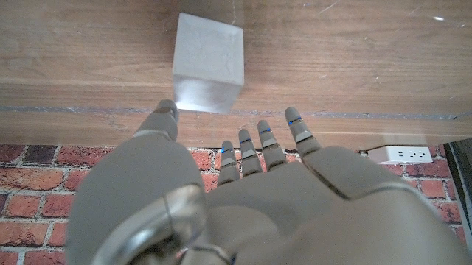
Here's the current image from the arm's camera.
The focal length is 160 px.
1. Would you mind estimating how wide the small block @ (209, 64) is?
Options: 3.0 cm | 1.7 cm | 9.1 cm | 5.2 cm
5.2 cm
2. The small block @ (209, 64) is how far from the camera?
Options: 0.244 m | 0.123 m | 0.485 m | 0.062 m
0.123 m
